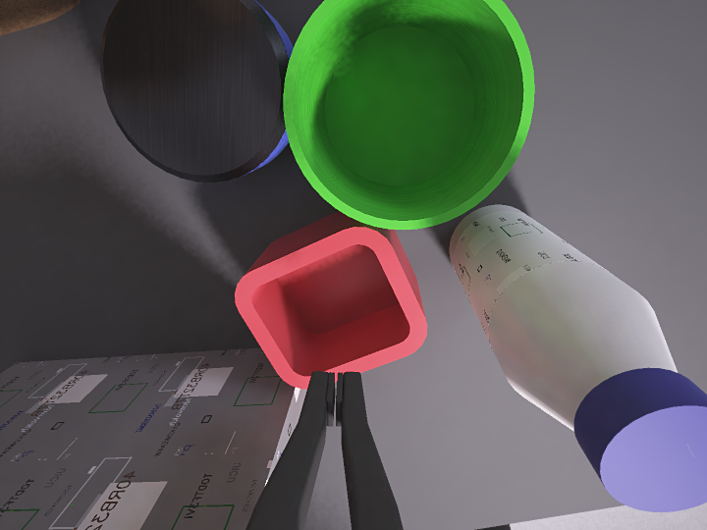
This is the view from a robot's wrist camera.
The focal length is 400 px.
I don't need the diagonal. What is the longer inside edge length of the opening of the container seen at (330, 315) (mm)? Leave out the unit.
64
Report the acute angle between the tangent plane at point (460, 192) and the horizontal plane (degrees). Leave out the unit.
89
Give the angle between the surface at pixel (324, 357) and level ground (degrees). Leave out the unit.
90
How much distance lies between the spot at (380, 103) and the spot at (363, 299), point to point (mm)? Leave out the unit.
106
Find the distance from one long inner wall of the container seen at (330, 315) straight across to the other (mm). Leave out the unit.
54
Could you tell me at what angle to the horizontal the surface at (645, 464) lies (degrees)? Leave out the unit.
0
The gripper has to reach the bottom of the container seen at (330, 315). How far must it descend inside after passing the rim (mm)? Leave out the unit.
42
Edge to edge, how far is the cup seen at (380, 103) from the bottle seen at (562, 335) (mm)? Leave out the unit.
23
